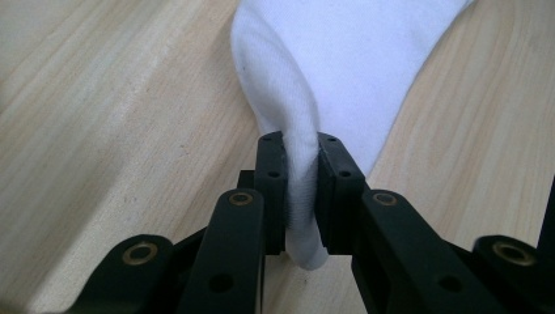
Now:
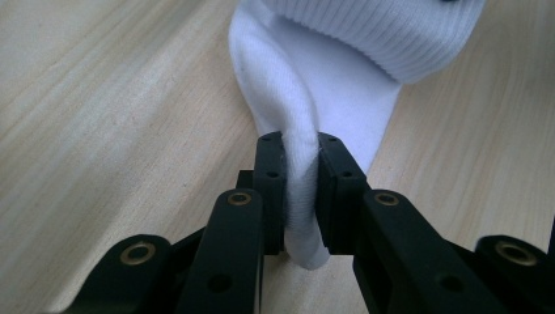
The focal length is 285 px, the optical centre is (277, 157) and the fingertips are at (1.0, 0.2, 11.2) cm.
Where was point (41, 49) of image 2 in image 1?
[38, 18]
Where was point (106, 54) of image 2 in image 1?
[101, 22]
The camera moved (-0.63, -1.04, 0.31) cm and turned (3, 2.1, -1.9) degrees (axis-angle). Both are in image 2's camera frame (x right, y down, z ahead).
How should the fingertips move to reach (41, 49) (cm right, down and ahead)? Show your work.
In image 1: (38, 18)
Lens distortion: small
Corrected for the turn = (38, 18) rotated by (-3, -2.1, 1.9) degrees = (31, 24)
Disparity in y = 24 - 49 = -25 px
Pixels from centre = 24 - 157 = -133 px
Depth = (focal length * move down - pixels from centre * move ahead) / disparity = (285 * (-1.04) - (-133) * 0.31) / (-25) = (-296.4 - (-41.23)) / (-25) = -255.17 / (-25) = 10.2 cm
Right of the camera = (x - centre x) * depth / focal length = (41 - 277) * 10.2 / 285 = -8.4 cm
Down from the camera = (y - centre y) * depth / focal length = (49 - 157) * 10.2 / 285 = -3.9 cm
Offset = (right, down, depth) - fingertips = (-8.4, -3.9, 10.2) - (1.0, 0.2, 11.2) = (-9.4, -4.1, -1.0) cm
Between the fingers? no
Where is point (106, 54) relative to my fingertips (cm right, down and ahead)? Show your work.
In image 1: (101, 22)
Lens distortion: small
Corrected for the turn = (101, 22) rotated by (-3, -2.1, 1.9) degrees = (95, 31)
Disparity in y = 31 - 54 = -23 px
Pixels from centre = 31 - 157 = -126 px
Depth = (focal length * move down - pixels from centre * move ahead) / disparity = (285 * (-1.04) - (-126) * 0.31) / (-23) = (-296.4 - (-39.06)) / (-23) = -257.34 / (-23) = 11.2 cm
Right of the camera = (x - centre x) * depth / focal length = (106 - 277) * 11.2 / 285 = -6.7 cm
Down from the camera = (y - centre y) * depth / focal length = (54 - 157) * 11.2 / 285 = -4.0 cm
Offset = (right, down, depth) - fingertips = (-6.7, -4.0, 11.2) - (1.0, 0.2, 11.2) = (-7.7, -4.2, 0.0) cm
Between the fingers? no
